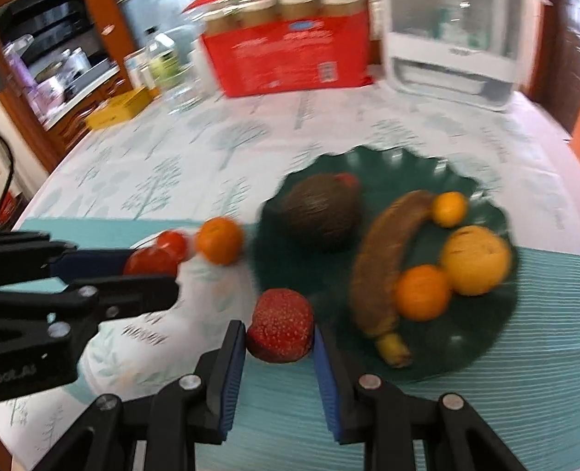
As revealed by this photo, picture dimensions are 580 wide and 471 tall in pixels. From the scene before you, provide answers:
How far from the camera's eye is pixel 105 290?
0.309 ft

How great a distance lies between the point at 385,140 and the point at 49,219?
0.579 m

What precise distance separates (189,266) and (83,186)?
13.79 inches

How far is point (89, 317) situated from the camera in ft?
0.253

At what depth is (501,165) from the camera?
290 mm

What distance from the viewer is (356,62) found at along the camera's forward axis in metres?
0.418

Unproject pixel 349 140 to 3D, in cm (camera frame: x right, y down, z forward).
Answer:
(7.9, -12.5, 35.2)

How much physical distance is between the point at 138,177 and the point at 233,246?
255mm

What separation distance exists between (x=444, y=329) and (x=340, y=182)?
0.138 meters

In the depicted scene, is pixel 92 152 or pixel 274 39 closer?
pixel 274 39

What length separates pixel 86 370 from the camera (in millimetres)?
203

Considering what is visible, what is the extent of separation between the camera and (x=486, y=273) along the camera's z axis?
163mm

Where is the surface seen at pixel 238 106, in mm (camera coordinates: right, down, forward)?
(-92, -236, 472)

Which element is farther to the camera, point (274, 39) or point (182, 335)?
point (274, 39)

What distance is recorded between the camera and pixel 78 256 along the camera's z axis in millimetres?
111

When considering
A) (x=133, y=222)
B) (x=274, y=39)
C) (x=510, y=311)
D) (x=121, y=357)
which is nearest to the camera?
(x=510, y=311)

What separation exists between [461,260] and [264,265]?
0.151 metres

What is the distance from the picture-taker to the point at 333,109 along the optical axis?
0.414m

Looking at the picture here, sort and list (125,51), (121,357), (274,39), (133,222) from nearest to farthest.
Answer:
1. (121,357)
2. (133,222)
3. (274,39)
4. (125,51)

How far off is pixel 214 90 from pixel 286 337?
60.6 centimetres

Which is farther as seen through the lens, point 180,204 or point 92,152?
point 92,152

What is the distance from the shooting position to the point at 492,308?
0.552ft

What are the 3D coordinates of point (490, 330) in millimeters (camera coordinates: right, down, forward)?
(145, 65, 157)
